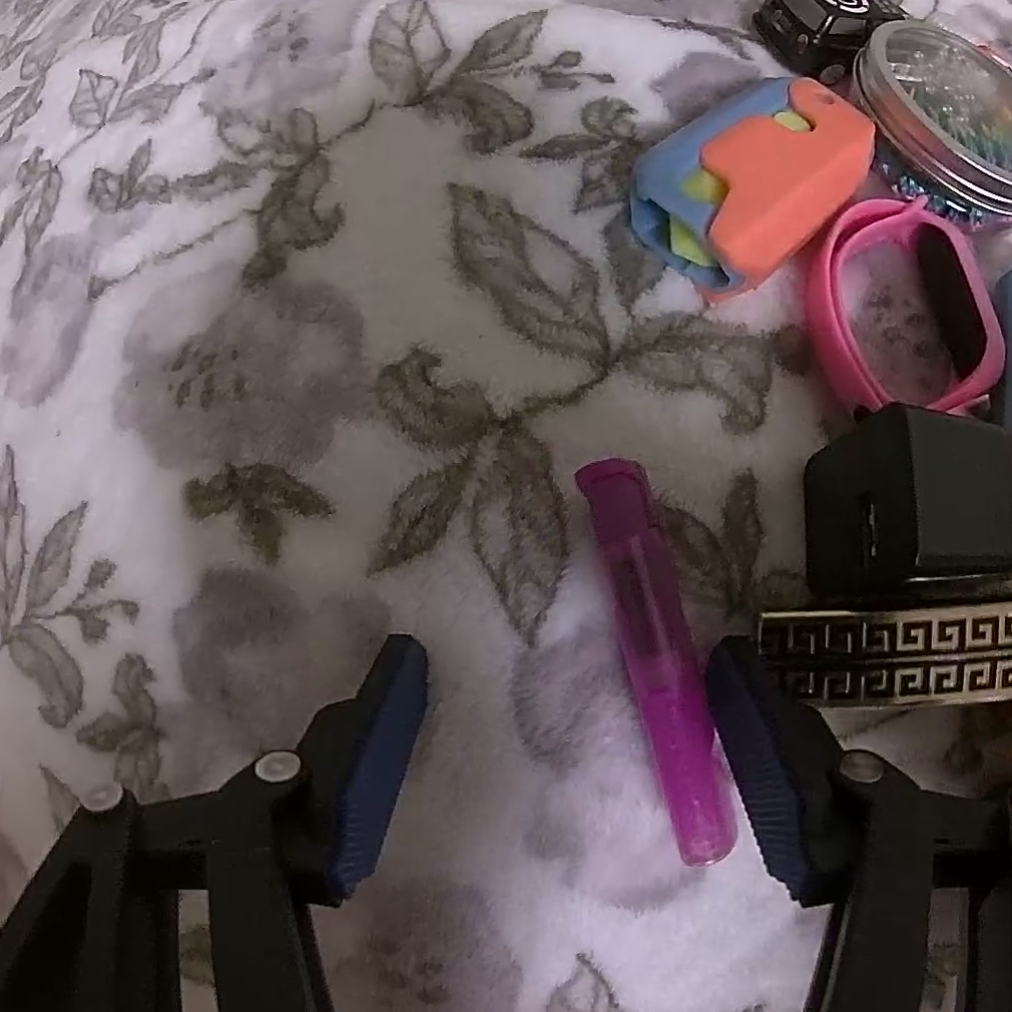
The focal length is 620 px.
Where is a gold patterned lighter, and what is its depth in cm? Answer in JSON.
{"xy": [936, 651], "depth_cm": 9.7}
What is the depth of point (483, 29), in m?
0.154
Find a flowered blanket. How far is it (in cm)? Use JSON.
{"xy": [184, 364], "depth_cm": 13.3}
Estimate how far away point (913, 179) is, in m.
0.128
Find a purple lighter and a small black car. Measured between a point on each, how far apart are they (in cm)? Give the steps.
Purple lighter: pixel (659, 686), depth ≈ 11.0 cm
Small black car: pixel (817, 19), depth ≈ 13.3 cm
Difference in the image plane ≈ 18.8 cm
Depth difference = 13.3 - 11.0 = 2.3 cm
Distance = √(difference in the image plane² + depth difference²) = √(18.8² + 2.3²) = 18.9 cm
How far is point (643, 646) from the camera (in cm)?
11.1
